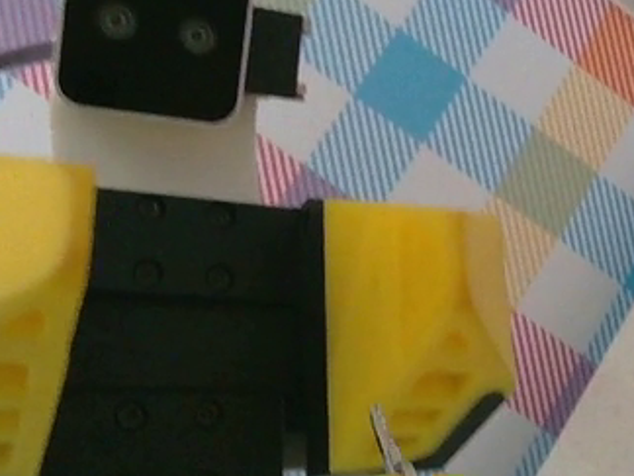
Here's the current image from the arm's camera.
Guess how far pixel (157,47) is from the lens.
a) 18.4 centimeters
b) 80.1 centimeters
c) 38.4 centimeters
a) 18.4 centimeters

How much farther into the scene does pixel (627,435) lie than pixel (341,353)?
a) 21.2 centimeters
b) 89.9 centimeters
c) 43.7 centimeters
c) 43.7 centimeters

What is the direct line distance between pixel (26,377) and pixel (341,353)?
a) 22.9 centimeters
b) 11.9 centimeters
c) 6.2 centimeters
c) 6.2 centimeters

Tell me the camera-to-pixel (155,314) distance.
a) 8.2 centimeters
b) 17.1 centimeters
b) 17.1 centimeters

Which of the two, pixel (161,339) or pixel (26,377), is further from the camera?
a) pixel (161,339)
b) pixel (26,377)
a) pixel (161,339)

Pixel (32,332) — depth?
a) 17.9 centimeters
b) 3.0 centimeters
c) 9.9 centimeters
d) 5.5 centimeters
c) 9.9 centimeters

